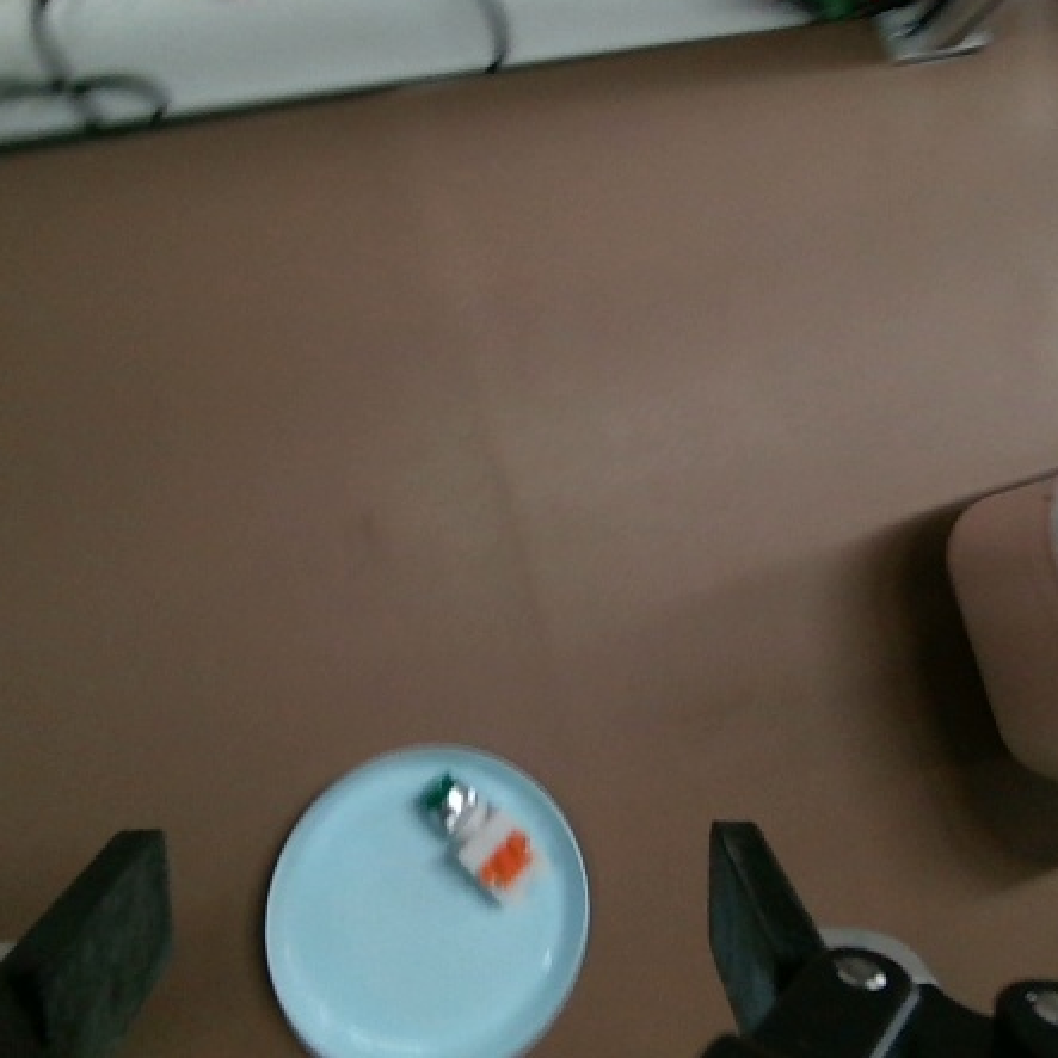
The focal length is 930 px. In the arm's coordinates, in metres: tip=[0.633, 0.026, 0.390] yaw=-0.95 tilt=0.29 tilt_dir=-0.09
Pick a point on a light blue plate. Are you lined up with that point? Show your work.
Light blue plate: at (392, 961)
Spot straight below the gripper: (365, 685)
Error right in the image ≈ 0.015 m
Error up in the image ≈ -0.156 m
Image right, in the arm's axes = (cos(yaw), sin(yaw)) = (cos(-0.95), sin(-0.95)) = (0.582, -0.813)
Image up, in the arm's axes = (-sin(yaw), cos(yaw)) = (0.813, 0.582)
Move = error right * image right + error up * image up = 0.015 * (0.582, -0.813) + (-0.156) * (0.813, 0.582) = (-0.118, -0.103) m
New position = tip + move = (0.633, 0.026) + (-0.118, -0.103) = (0.515, -0.077) m
Distance to move = sqrt((-0.118)^2 + (-0.103)^2) = 0.157 m
Lined up (within 0.02 m)? 0.157 >= 0.02, so no
